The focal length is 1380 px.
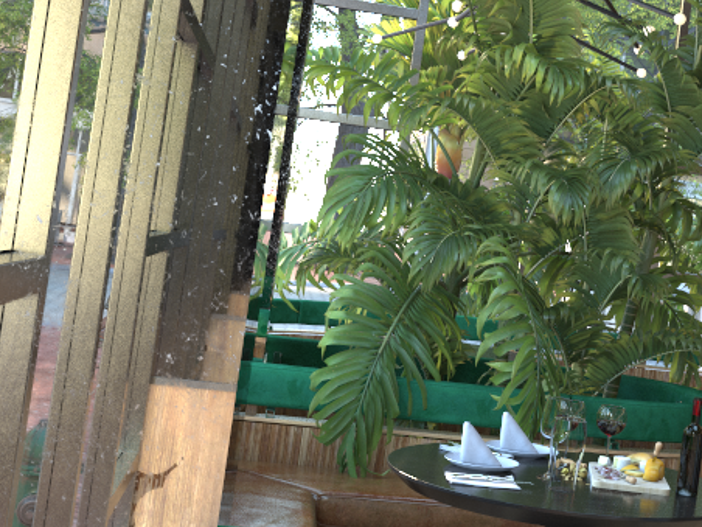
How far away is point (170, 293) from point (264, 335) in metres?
4.02

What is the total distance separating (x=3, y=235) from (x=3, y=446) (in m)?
0.24

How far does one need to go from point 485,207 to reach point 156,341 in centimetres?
454

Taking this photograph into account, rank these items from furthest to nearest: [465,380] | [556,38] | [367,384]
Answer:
[465,380] > [556,38] > [367,384]

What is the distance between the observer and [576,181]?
19.8ft

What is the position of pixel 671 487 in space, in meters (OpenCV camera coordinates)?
(1.00, 0.71, 4.28)

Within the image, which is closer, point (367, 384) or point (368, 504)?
point (368, 504)

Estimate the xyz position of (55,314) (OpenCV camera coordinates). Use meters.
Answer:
(-0.34, 0.06, 1.70)

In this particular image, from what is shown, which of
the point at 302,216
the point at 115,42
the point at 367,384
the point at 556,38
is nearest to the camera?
the point at 115,42

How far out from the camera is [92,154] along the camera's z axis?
1.70m

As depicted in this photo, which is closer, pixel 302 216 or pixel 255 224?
pixel 255 224

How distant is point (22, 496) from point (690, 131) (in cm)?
508

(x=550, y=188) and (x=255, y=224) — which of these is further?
(x=550, y=188)

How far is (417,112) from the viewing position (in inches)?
231

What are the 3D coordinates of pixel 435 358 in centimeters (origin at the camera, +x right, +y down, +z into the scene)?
(41, 45, 666)

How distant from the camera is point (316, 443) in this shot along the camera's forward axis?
5634 mm

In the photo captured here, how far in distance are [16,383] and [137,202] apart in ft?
0.81

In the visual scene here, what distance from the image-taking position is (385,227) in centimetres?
573

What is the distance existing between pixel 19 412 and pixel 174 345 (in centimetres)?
19

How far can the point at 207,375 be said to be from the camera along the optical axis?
5.63ft

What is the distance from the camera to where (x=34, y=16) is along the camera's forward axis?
5.54 ft

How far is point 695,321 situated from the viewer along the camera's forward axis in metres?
6.93

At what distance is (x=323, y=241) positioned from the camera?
7084mm
